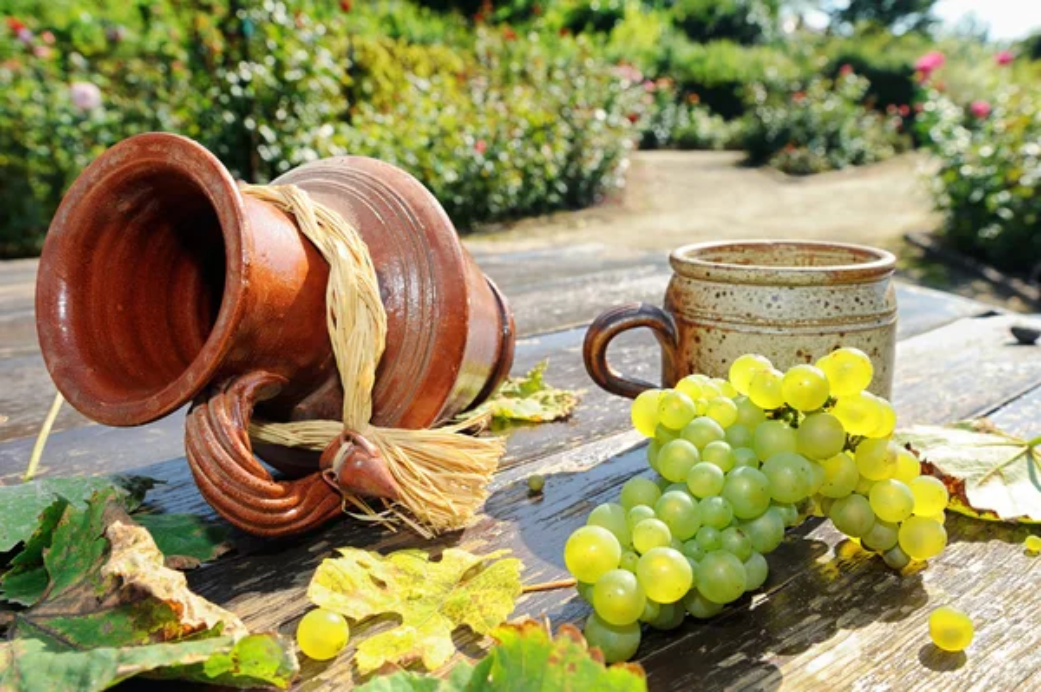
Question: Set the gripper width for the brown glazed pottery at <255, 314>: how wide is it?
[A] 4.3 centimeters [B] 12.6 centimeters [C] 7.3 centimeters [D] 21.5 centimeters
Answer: [B]

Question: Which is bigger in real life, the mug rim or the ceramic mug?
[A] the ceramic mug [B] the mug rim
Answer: [A]

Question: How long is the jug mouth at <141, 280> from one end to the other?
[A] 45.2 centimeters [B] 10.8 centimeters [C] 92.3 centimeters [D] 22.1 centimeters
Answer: [B]

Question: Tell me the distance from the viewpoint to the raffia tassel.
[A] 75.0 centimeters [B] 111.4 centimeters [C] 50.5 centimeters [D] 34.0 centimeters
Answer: [C]

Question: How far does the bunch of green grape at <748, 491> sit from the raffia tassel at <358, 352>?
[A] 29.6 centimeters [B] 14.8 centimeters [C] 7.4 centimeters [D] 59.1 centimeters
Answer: [B]

